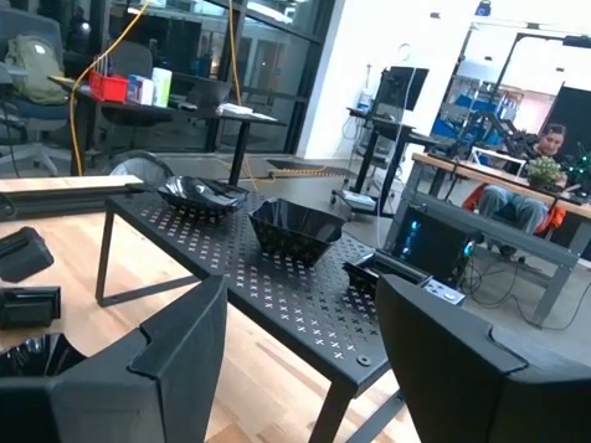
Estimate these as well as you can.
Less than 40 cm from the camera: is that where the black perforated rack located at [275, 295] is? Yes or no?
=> yes
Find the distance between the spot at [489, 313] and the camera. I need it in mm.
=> about 2657 mm
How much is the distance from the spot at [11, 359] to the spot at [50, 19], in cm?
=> about 336.4 cm
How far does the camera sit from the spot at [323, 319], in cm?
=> about 30.3 cm
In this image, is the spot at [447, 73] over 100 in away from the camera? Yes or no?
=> yes
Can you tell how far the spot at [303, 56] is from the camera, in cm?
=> about 508.7 cm
